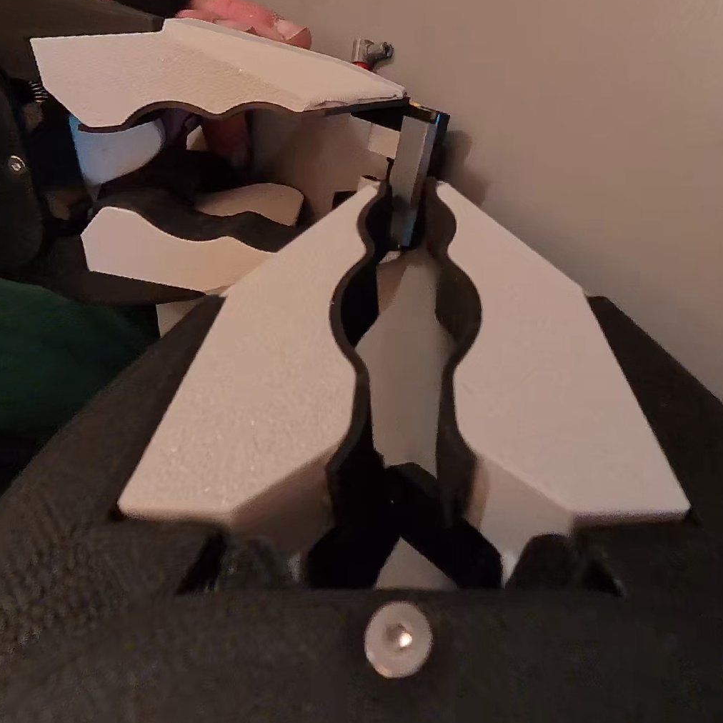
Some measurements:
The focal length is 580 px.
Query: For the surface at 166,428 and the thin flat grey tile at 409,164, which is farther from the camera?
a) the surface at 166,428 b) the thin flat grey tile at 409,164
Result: b
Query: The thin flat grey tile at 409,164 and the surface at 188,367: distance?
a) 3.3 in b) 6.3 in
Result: a
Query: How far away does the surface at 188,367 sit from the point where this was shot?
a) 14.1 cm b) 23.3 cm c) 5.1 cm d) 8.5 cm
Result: d
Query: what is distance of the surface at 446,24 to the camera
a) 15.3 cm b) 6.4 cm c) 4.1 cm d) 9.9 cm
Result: a
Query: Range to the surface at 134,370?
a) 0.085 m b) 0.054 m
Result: a
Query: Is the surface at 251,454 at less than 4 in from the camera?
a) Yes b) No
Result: a
